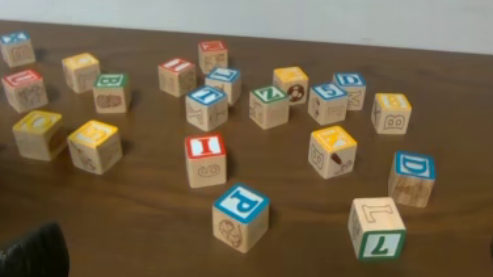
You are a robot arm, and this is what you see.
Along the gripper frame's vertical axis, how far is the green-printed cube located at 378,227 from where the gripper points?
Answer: It's 4.8 in down.
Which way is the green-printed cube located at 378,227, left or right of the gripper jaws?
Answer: Going by the photo, right.
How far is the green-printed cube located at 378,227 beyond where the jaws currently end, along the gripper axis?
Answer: Around 6.0 in to go.
